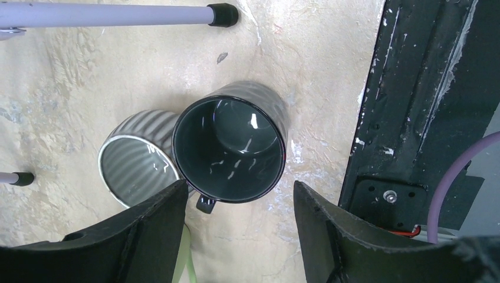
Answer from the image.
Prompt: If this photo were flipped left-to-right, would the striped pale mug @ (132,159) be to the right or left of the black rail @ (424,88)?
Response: right

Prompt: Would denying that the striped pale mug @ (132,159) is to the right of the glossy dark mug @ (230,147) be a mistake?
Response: no

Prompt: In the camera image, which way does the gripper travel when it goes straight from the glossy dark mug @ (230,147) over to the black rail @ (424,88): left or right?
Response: right

